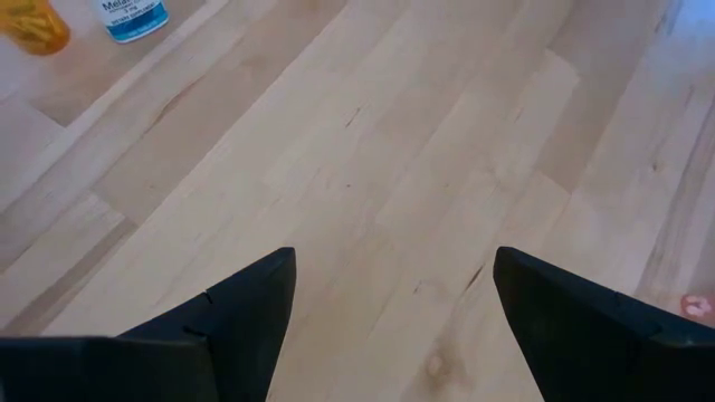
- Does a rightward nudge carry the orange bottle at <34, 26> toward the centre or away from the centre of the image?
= toward the centre
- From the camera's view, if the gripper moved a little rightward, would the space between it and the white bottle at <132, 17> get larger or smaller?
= larger
